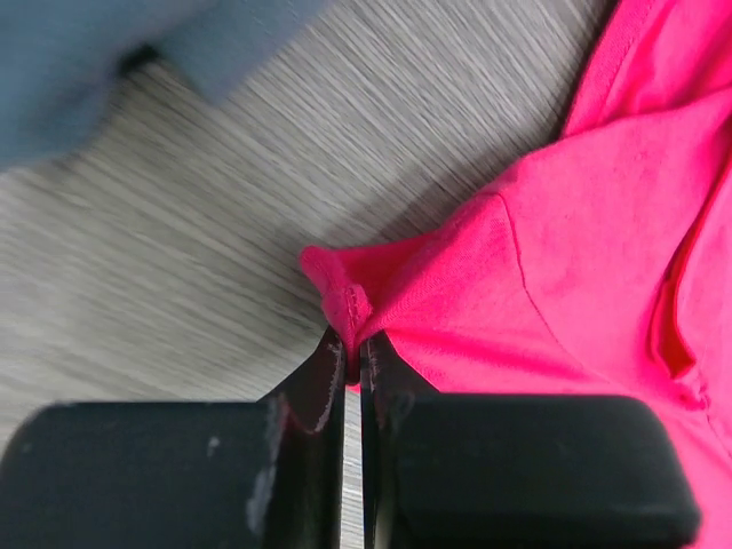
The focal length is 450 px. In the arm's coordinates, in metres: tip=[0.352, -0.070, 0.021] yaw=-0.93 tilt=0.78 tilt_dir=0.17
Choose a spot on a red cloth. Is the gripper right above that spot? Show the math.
Red cloth: at (580, 277)
Going straight down, the gripper lands at: (348, 326)
Gap right in the image ≈ 0.108 m
Gap up in the image ≈ 0.009 m
Image right, in the arm's axes = (cos(yaw), sin(yaw)) = (cos(-0.93), sin(-0.93)) = (0.598, -0.802)
Image up, in the arm's axes = (-sin(yaw), cos(yaw)) = (0.802, 0.598)
Move = gap right * image right + gap up * image up = 0.108 * (0.598, -0.802) + 0.009 * (0.802, 0.598) = (0.072, -0.081) m
New position = tip + move = (0.352, -0.070) + (0.072, -0.081) = (0.424, -0.151) m
Length of the move = sqrt(0.072^2 + (-0.081)^2) = 0.108 m
Lined up (within 0.02 m)? 0.108 >= 0.02, so no
